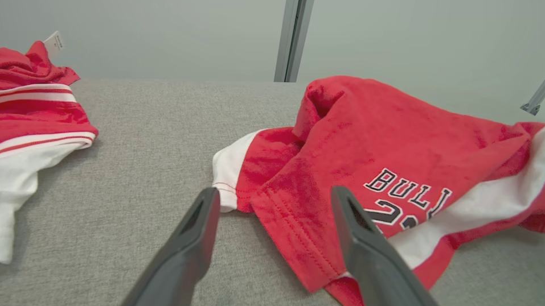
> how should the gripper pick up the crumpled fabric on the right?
pinch a raised fold gently and lift slowly so it doesn't snag or drag.
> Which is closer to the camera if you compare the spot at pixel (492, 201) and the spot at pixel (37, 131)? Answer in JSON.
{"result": "spot at pixel (492, 201)"}
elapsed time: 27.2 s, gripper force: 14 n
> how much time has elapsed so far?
27.2 s have elapsed so far.
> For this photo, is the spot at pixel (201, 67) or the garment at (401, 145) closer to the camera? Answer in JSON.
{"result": "garment at (401, 145)"}
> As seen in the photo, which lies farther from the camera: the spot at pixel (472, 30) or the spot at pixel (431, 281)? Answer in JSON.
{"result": "spot at pixel (472, 30)"}
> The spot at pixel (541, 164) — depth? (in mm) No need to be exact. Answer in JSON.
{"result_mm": 166}
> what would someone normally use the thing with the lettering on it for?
wearing, likely as sportswear
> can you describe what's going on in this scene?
two dark gripper fingers reach in from the bottom over a grey, fabric-like surface. a crumpled red and white piece of clothing with bulls lettering lies on the right, and another red and white cloth item sits at the left edge. behind them is a plain pale wall or panel with a metal strip.
